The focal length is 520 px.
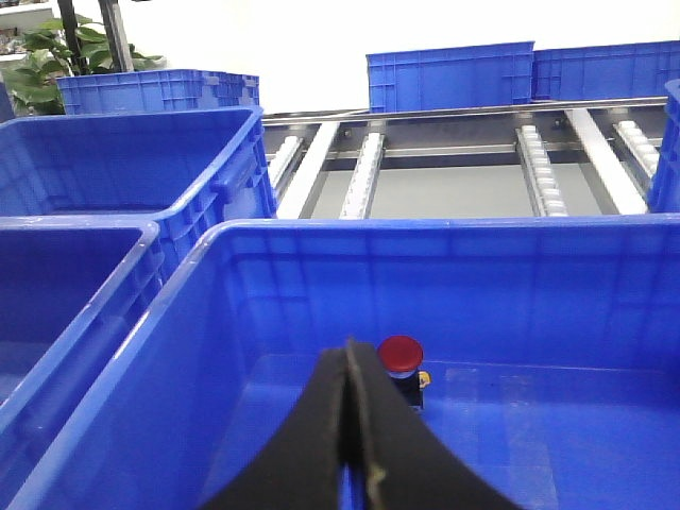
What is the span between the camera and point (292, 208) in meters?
0.804

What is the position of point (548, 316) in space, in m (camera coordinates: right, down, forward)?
(0.187, 0.065, 0.465)

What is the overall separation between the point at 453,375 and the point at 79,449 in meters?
0.330

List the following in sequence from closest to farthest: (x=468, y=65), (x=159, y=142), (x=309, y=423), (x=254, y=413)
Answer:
(x=309, y=423), (x=254, y=413), (x=159, y=142), (x=468, y=65)

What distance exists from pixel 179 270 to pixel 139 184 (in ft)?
1.594

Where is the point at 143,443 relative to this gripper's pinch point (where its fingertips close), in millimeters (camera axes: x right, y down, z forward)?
(-130, 101, 232)

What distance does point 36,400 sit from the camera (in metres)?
0.328

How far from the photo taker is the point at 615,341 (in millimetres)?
469

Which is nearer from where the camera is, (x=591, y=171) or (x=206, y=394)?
(x=206, y=394)

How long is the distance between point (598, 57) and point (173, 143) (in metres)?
1.397

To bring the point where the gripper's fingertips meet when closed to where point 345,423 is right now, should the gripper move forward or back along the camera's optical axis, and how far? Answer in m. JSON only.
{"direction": "back", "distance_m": 0.026}

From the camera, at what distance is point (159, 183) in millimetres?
845

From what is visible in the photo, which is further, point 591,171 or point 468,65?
point 468,65

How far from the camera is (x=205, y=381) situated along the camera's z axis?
0.438m

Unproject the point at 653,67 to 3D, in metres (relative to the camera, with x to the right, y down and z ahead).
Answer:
(0.964, -0.533, 1.603)

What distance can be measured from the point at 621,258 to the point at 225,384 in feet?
1.161

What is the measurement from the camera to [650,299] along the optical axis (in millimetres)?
439

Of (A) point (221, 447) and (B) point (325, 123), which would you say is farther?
(B) point (325, 123)

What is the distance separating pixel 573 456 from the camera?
422mm

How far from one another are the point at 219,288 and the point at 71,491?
0.210m

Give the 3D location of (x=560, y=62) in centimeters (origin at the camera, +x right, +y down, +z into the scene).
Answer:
(69.7, -56.2, 164.3)

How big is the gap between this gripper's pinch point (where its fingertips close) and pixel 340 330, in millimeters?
403

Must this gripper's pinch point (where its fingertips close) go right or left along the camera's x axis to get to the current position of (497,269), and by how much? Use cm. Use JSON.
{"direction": "right", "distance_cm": 13.4}

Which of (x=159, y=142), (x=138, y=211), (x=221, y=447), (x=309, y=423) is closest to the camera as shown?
(x=309, y=423)

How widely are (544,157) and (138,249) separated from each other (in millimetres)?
722

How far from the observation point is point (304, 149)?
1.115 m

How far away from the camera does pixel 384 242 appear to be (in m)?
0.451
